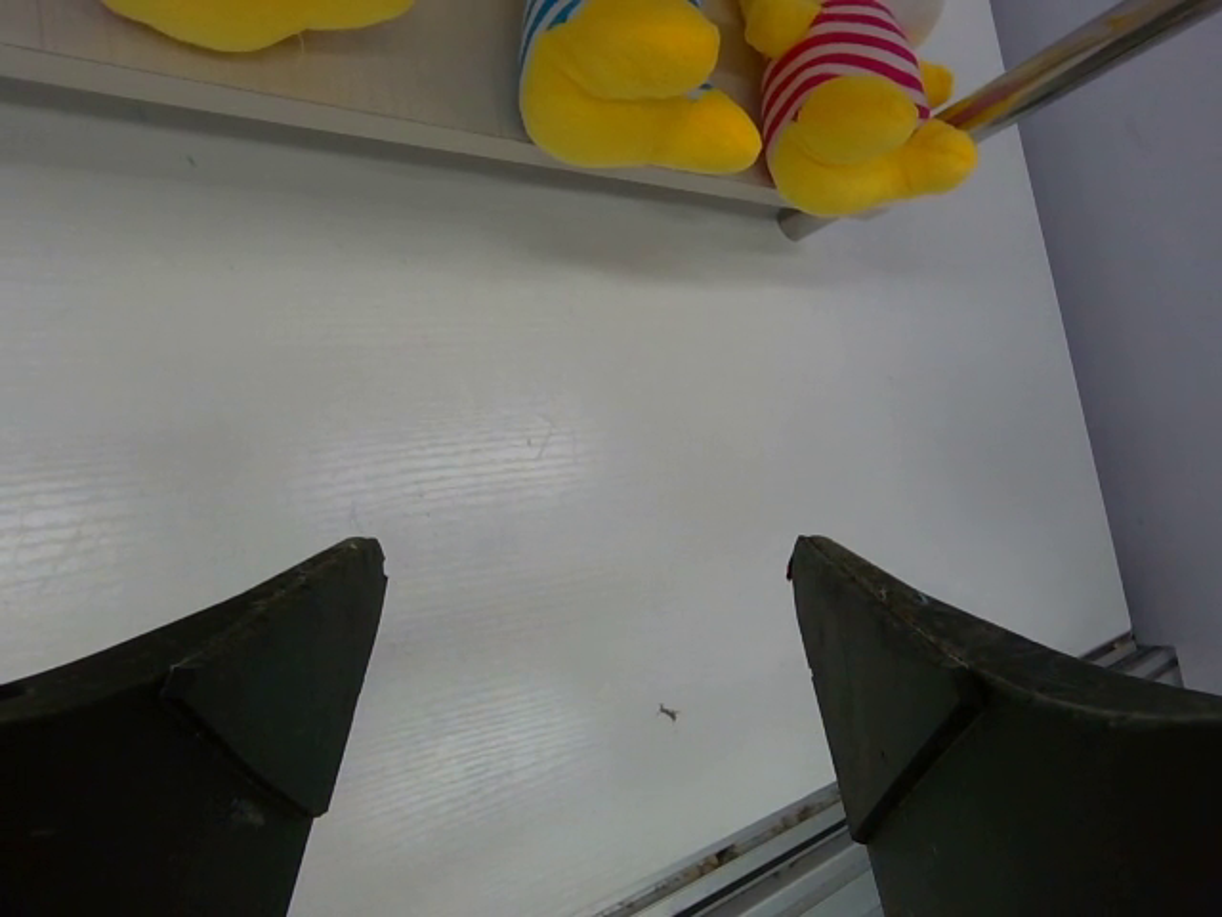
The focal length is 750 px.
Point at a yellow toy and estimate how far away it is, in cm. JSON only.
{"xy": [617, 94], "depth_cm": 26.7}
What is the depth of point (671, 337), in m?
0.422
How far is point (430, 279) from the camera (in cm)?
34.5
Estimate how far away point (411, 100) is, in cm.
28.2
